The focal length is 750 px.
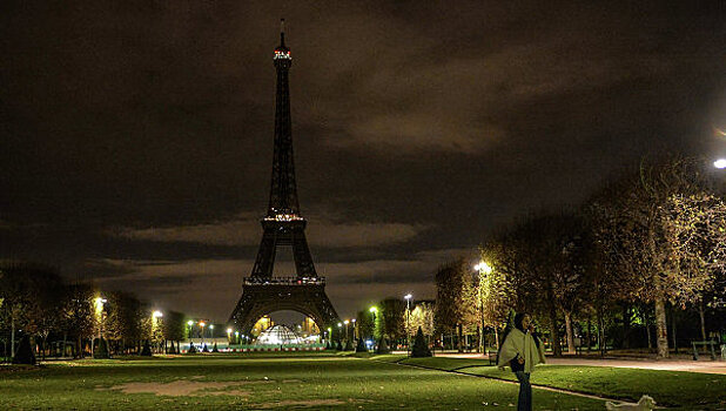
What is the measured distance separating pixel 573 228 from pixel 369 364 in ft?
65.4

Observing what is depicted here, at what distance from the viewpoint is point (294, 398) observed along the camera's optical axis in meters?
24.5

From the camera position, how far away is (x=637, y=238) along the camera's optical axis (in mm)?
45188

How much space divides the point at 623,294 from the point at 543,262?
1033 cm

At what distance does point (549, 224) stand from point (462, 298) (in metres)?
17.8

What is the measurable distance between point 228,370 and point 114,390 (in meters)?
20.3

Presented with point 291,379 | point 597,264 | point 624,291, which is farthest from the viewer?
point 597,264

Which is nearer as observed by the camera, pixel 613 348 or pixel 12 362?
pixel 12 362

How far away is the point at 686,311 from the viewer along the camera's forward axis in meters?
68.2

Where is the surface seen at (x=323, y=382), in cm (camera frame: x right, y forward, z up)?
(-179, 3406, -805)

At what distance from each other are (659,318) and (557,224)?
61.8ft

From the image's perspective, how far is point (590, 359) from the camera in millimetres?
46625

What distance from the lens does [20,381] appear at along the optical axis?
39062 mm

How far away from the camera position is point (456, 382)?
3234 centimetres

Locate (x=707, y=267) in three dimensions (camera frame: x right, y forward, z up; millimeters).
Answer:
(19914, 43188, -3562)

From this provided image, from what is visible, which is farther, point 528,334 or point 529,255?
point 529,255

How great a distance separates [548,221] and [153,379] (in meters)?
35.0

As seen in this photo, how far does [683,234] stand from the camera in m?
43.5

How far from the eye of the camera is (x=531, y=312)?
179 feet

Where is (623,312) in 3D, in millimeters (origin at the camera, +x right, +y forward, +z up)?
(26339, 75688, -10880)

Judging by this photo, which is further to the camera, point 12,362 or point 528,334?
point 12,362

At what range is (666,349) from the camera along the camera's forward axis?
4231 cm

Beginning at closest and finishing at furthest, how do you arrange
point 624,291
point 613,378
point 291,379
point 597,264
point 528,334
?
point 528,334
point 613,378
point 291,379
point 624,291
point 597,264
